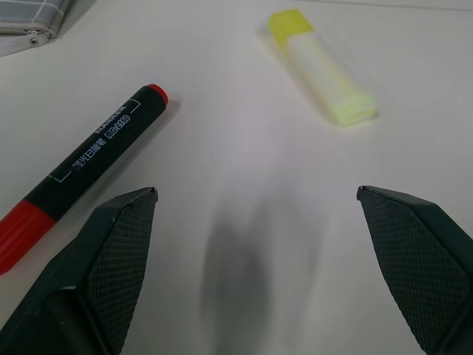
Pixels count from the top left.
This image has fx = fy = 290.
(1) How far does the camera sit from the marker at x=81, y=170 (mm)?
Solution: I'd estimate 150 mm.
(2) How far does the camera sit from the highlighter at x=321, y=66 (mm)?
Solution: I'd estimate 191 mm.
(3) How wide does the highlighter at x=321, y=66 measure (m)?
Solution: Approximately 0.027 m.
